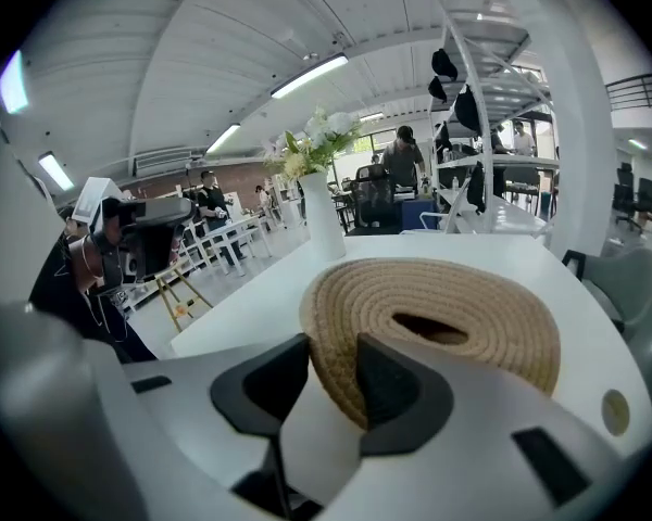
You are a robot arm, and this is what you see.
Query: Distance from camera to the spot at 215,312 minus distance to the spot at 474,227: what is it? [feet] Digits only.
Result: -1.5
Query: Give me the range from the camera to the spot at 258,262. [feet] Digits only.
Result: 9.6
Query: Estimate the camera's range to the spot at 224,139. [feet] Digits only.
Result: 8.4
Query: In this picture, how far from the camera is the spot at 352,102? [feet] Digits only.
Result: 9.3
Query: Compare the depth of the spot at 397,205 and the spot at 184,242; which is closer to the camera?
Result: spot at 397,205
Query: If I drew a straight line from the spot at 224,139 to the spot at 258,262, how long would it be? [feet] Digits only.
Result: 8.7
